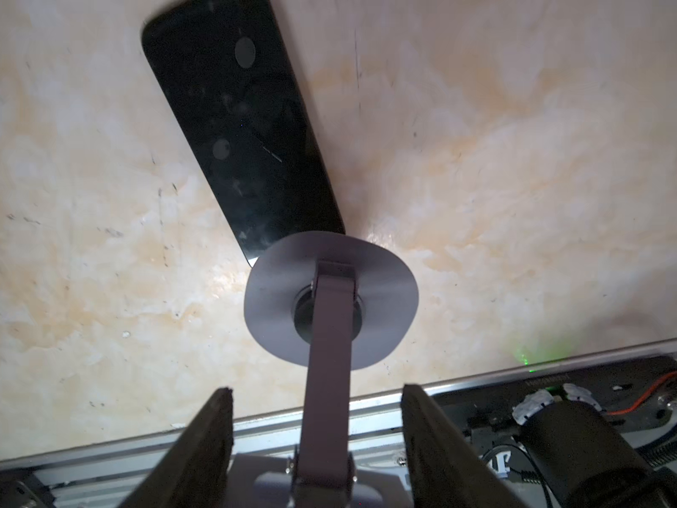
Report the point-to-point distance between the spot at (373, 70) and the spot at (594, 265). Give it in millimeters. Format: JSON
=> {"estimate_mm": 201}
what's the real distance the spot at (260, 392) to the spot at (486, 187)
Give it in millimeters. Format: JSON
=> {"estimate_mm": 233}
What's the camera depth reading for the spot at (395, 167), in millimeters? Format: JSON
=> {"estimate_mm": 182}
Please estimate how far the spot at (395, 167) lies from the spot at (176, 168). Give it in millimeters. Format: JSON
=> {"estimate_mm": 140}
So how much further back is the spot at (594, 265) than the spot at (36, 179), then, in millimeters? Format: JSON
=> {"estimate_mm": 47}
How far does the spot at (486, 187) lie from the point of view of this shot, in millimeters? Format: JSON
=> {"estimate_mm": 190}
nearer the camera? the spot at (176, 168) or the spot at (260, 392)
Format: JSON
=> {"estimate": "spot at (176, 168)"}
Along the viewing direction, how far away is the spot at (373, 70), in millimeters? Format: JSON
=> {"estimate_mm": 161}
